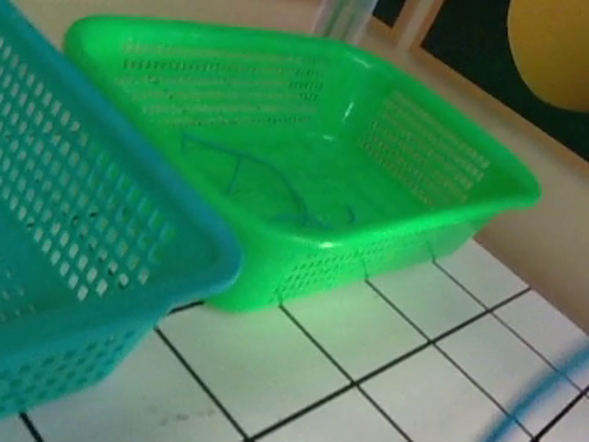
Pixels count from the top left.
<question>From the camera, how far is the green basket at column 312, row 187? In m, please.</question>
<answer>0.625</answer>
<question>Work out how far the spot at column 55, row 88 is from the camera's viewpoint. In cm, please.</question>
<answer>38.9</answer>
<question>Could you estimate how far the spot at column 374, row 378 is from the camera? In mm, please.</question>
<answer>449</answer>
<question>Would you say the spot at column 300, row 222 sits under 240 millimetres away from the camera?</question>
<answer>no</answer>
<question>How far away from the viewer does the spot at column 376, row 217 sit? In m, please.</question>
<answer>0.628</answer>
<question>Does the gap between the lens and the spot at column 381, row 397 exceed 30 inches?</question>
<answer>no</answer>
